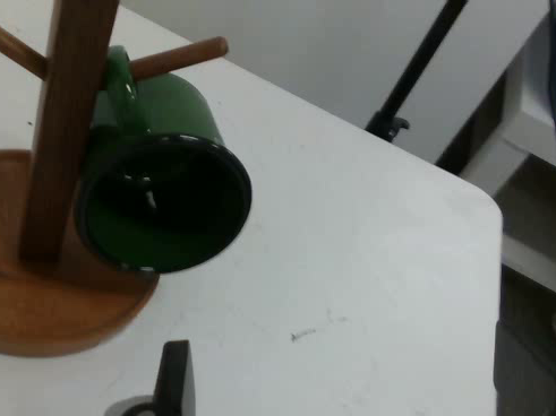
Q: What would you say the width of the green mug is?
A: Somewhere near 3.3 inches.
